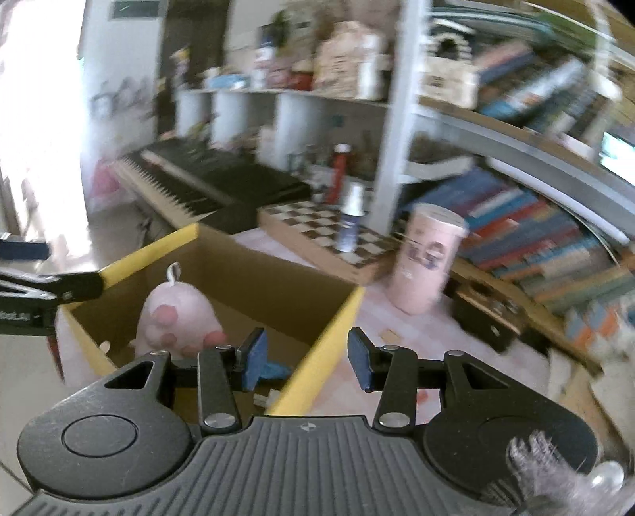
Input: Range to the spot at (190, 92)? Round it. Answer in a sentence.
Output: It's 122cm away.
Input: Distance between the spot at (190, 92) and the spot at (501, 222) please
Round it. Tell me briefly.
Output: Best guess: 143cm.
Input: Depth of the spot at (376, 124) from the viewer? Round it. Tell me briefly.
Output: Close to 83cm.
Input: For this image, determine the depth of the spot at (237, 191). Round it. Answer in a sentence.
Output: It's about 72cm away.
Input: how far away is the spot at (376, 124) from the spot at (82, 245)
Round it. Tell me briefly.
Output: Estimated: 223cm.
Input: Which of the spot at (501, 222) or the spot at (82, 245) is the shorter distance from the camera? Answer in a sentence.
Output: It's the spot at (501, 222).
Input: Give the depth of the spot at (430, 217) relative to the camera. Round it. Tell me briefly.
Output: 39cm from the camera.
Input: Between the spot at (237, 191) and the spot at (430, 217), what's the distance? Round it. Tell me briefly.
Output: About 49cm.
